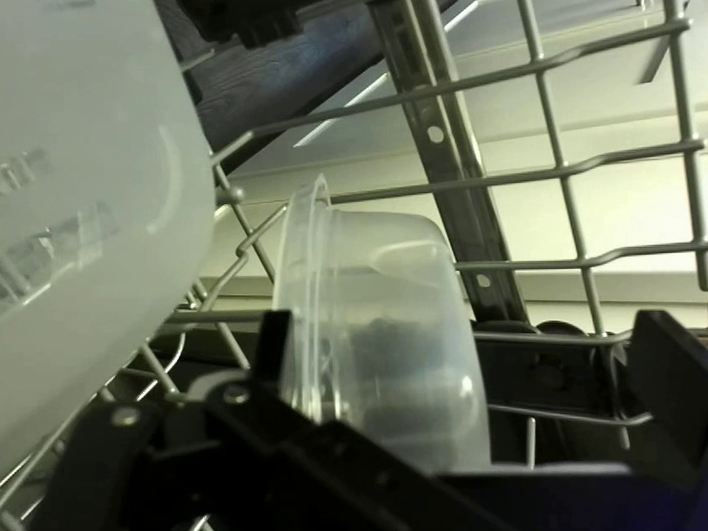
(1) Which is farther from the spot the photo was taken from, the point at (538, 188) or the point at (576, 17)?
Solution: point at (576, 17)
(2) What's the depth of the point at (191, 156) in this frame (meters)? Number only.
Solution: 0.155
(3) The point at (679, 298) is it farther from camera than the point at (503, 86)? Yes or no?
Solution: no
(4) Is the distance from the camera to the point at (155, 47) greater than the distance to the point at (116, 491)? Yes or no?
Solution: yes
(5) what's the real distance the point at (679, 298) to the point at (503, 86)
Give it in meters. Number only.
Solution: 0.400
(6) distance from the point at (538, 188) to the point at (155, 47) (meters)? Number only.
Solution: 0.368
